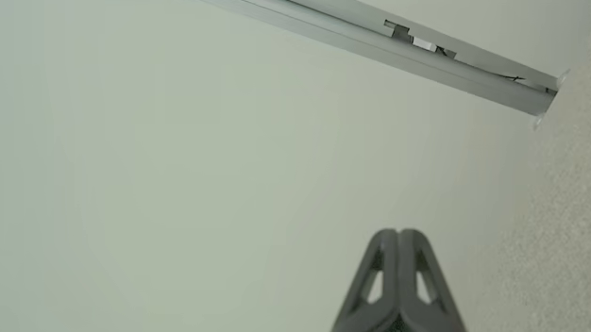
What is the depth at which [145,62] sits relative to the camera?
0.764 meters

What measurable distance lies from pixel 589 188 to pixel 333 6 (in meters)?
0.486

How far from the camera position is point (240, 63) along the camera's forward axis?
28.76 inches

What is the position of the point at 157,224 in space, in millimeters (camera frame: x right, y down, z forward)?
(-248, 110, 926)

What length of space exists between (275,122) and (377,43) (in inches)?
8.00

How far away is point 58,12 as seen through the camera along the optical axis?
75.6cm

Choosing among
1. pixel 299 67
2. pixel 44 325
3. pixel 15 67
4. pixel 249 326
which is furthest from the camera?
pixel 44 325

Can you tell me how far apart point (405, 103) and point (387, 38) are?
0.320 feet

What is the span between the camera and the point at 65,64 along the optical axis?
2.611 ft

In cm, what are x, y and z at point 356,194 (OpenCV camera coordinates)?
(10.4, 4.7, 79.8)

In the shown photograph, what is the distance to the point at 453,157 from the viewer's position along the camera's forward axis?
2.373 feet

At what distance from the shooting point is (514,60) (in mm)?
628

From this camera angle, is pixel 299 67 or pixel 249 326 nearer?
pixel 299 67

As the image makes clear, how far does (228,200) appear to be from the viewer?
86.1 cm

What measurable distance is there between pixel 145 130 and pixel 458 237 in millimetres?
555

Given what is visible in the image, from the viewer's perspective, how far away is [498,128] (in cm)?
68.1

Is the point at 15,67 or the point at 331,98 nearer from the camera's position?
the point at 331,98

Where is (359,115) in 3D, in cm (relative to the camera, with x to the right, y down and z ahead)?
(9.9, -8.0, 72.6)

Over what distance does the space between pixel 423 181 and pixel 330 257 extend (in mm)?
243

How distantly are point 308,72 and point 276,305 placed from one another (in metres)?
0.509

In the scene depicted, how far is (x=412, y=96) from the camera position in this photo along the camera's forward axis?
2.270 feet

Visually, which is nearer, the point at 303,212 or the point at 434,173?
the point at 434,173

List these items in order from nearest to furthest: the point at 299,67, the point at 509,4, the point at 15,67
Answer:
the point at 509,4 < the point at 299,67 < the point at 15,67
